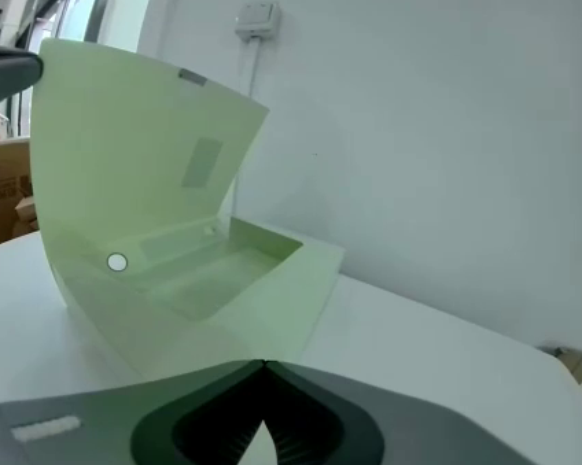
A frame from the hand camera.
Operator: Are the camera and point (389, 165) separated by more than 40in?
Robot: No
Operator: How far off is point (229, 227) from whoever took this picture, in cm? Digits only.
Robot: 42.2
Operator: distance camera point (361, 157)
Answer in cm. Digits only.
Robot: 40.8
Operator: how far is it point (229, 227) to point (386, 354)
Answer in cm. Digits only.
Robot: 35.9
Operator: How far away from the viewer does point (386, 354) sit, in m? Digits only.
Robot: 0.229
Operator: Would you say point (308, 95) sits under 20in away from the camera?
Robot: Yes
